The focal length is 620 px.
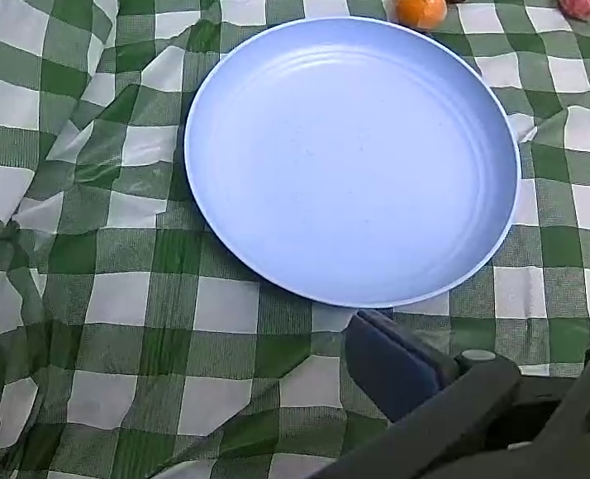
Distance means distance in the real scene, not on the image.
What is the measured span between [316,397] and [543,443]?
236mm

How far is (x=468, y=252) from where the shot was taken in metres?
0.337

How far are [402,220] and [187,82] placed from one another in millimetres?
165

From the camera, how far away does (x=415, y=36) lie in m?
0.391

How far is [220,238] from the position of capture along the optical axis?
0.317 metres

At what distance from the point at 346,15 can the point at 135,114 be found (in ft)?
0.572

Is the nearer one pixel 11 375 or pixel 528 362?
pixel 11 375

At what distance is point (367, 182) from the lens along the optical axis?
1.193 ft

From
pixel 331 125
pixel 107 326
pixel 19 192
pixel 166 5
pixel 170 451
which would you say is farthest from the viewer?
pixel 166 5

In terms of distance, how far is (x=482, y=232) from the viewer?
0.345m

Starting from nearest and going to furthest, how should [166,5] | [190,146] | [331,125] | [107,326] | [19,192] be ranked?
1. [19,192]
2. [107,326]
3. [190,146]
4. [331,125]
5. [166,5]

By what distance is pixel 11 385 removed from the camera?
0.263 metres

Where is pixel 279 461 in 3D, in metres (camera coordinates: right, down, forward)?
(-0.003, 0.109, 0.290)

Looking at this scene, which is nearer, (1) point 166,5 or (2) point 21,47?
(2) point 21,47

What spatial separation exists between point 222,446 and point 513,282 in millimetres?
188

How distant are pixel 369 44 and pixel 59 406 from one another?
0.296 meters

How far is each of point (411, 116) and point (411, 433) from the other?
0.327 metres

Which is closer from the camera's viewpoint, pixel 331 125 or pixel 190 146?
pixel 190 146

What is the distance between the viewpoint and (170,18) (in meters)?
0.417

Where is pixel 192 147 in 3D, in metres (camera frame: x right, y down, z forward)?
(-0.058, -0.053, 0.346)

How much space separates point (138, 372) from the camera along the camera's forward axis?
302 mm

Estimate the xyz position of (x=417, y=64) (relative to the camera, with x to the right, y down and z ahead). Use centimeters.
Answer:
(8.5, -11.3, 39.4)

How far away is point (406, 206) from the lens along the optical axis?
1.175 ft
